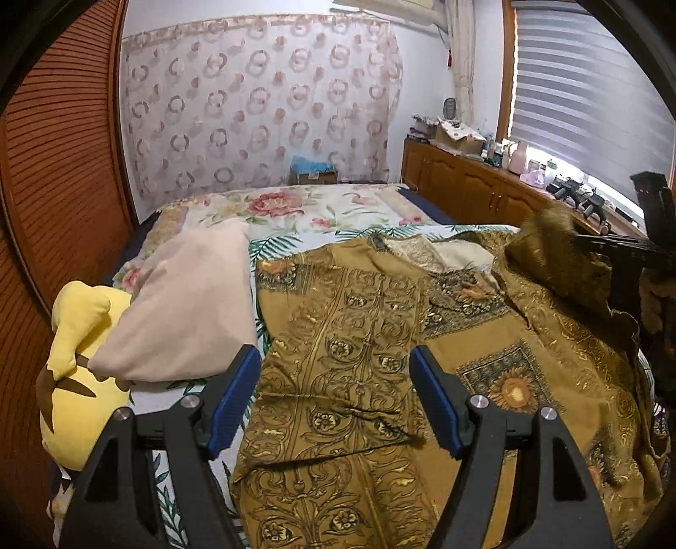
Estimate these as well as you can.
Prompt: What is the Euclidean distance between pixel [325, 297] and pixel [215, 218]? Give it in cm. Just the number.
Response: 100.1

Prompt: Compute the norm of the vector from pixel [381, 497] to pixel [405, 148]. Give it in cm. Just the number.
Response: 249.0

Prompt: the depth at pixel [325, 297]? Give it in cm. Just the number.
Response: 26.6

Prompt: How far is pixel [405, 148] from me, looking through this camera? Give it in cm. Just the number.
Response: 211.6

Prompt: please estimate depth for pixel [532, 124]
Give it in cm. Just the number.
Response: 122.2

Prompt: Quick one: pixel [215, 218] or pixel [291, 395], which is farther out from the camera?
Response: pixel [215, 218]

Prompt: In terms of depth, which comes first from the camera: pixel [381, 497] or pixel [156, 164]?
Response: pixel [381, 497]

Prompt: Measure how far pixel [291, 395] and pixel [532, 124] are from each other. Give it in cm. Just the number.
Response: 218.6

